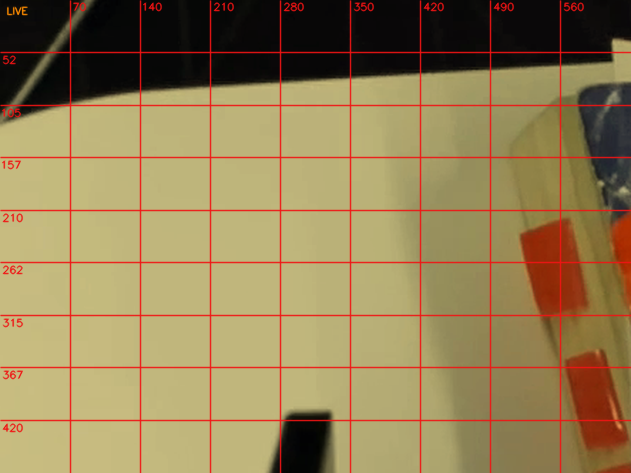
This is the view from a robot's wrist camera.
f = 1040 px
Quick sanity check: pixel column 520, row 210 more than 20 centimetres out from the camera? yes
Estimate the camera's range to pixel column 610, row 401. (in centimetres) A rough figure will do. roughly 28 centimetres
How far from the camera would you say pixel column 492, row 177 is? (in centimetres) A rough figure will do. roughly 33 centimetres
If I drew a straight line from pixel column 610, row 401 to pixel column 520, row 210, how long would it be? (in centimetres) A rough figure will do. roughly 7 centimetres
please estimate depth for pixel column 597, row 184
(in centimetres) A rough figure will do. roughly 28 centimetres
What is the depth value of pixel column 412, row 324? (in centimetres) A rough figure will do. roughly 31 centimetres
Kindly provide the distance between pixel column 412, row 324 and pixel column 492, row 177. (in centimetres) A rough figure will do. roughly 6 centimetres
